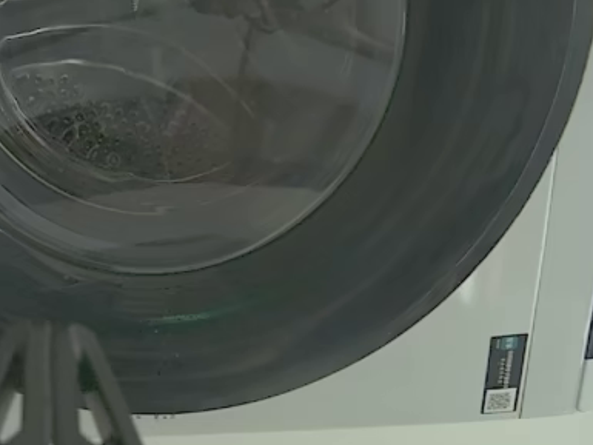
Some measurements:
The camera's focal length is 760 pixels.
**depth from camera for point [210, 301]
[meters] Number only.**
0.494

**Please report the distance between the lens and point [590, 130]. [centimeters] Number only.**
53.4

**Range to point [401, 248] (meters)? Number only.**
0.489

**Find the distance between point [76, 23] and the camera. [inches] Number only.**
18.2

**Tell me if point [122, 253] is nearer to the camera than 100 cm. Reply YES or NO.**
YES

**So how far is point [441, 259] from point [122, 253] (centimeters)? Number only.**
19.6

